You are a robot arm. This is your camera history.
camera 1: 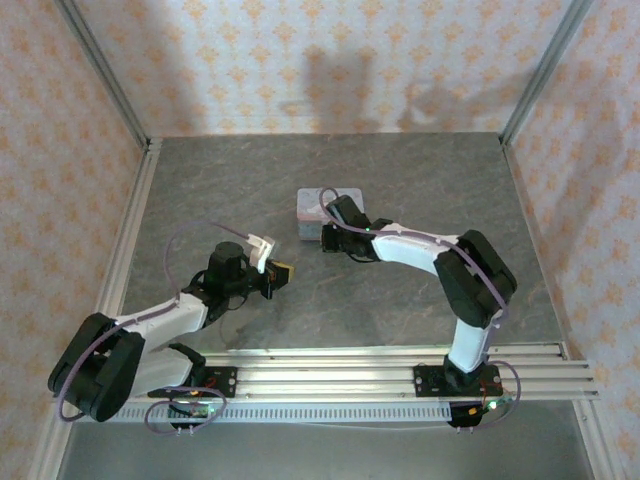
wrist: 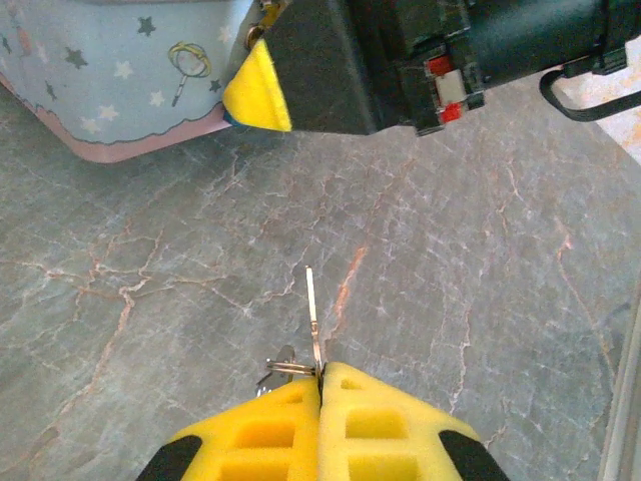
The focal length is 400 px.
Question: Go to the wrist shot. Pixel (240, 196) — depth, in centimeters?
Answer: 22.1 centimeters

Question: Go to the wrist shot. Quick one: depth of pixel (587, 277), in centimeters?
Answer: 34.1 centimeters

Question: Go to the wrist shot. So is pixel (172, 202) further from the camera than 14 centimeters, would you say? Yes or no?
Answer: yes

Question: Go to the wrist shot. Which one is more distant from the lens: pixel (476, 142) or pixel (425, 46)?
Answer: pixel (476, 142)

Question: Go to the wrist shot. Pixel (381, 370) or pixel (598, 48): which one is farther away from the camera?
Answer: pixel (381, 370)

